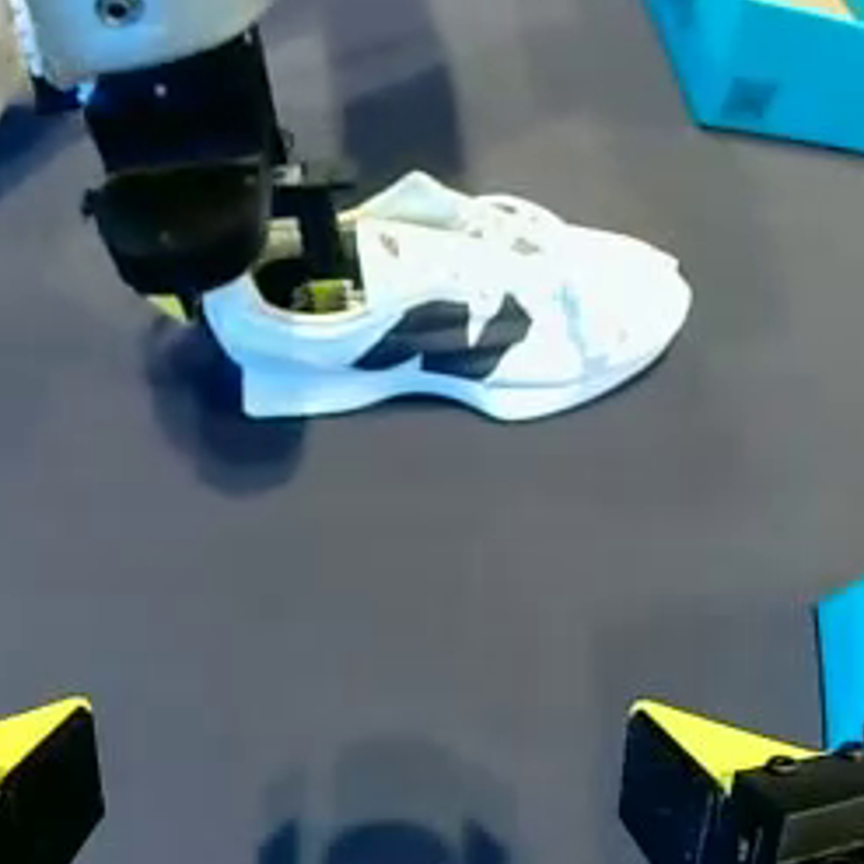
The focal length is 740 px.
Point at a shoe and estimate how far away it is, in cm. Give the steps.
Pixel: (512, 313)
Opposite edges: (444, 396), (447, 186)
Size in pixels = √((447 − 444)² + (396 − 186)²) = 210 px
Physical size ≈ 12.1 cm
Depth = focal length × physical size ÷ size in pixels = 740 × 12.1 ÷ 210 = 42.6 cm
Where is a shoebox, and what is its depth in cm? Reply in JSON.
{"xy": [809, 26], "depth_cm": 42.6}
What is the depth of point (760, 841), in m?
0.07
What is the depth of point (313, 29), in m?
0.62
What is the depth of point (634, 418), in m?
0.44
